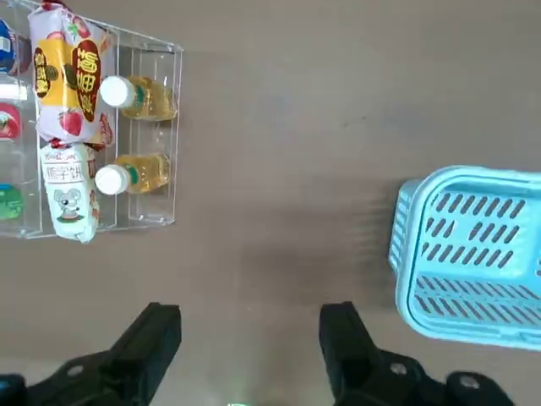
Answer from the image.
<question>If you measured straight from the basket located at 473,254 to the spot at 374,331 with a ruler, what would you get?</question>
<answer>I'd say 9.3 inches.</answer>
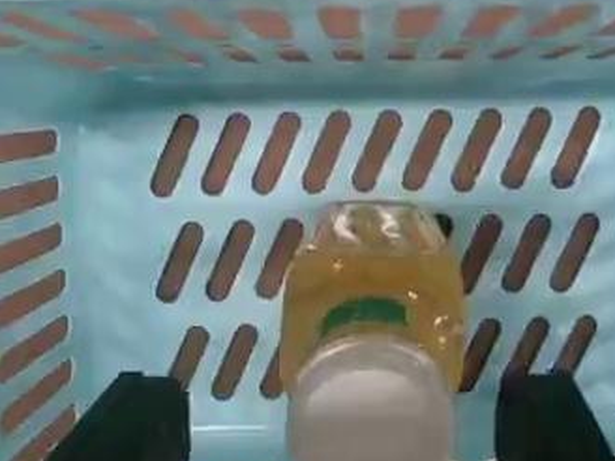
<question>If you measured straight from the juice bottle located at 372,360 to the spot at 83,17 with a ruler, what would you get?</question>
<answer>I'd say 4.2 inches.</answer>
